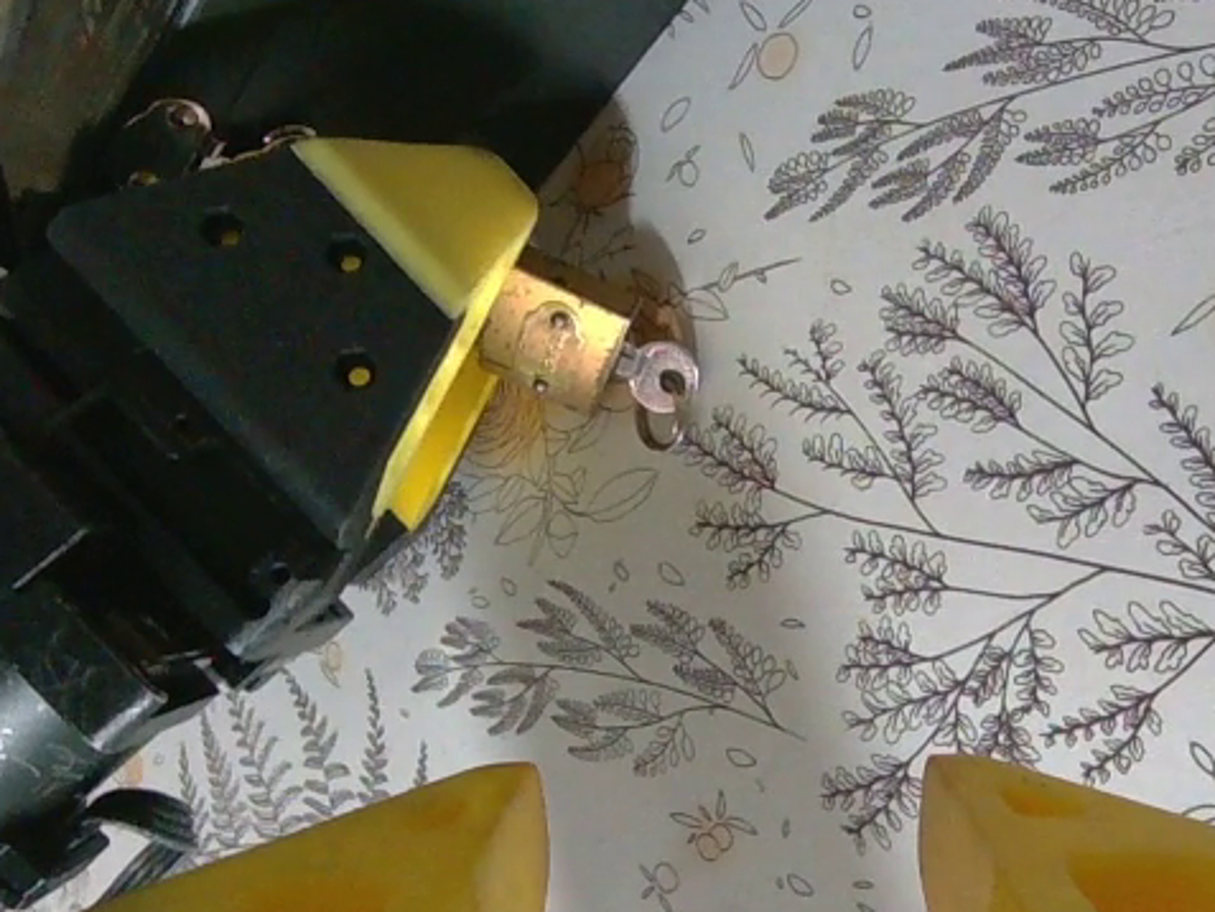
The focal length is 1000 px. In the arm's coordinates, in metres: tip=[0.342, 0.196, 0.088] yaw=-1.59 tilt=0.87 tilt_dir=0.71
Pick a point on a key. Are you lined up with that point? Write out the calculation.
Key: pixel (658, 370)
Going straight down, the gripper lands at: (1030, 723)
Error right in the picture ≈ -0.066 m
Error up in the picture ≈ 0.064 m
Picture right, in the arm's axes = (cos(yaw), sin(yaw)) = (cos(-1.59), sin(-1.59)) = (-0.019, -1.000)
Picture up, in the arm's axes = (-sin(yaw), cos(yaw)) = (1.000, -0.019)
Move = error right × picture right + error up × picture up = -0.066 × (-0.019, -1.000) + 0.064 × (1.000, -0.019) = (0.065, 0.065) m
New position = tip + move = (0.342, 0.196) + (0.065, 0.065) = (0.407, 0.261) m
Length of the move = √(0.065² + 0.065²) = 0.092 m
Lined up (within 0.02 m)? 0.092 ≥ 0.02, so no
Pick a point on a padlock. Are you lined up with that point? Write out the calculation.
Padlock: pixel (554, 342)
Going straight down, the gripper lands at: (1030, 723)
Error right in the picture ≈ -0.072 m
Error up in the picture ≈ 0.066 m
Picture right, in the arm's axes = (cos(yaw), sin(yaw)) = (cos(-1.59), sin(-1.59)) = (-0.019, -1.000)
Picture up, in the arm's axes = (-sin(yaw), cos(yaw)) = (1.000, -0.019)
Move = error right × picture right + error up × picture up = -0.072 × (-0.019, -1.000) + 0.066 × (1.000, -0.019) = (0.067, 0.071) m
New position = tip + move = (0.342, 0.196) + (0.067, 0.071) = (0.409, 0.267) m
Length of the move = √(0.067² + 0.071²) = 0.098 m
Lined up (within 0.02 m)? 0.098 ≥ 0.02, so no
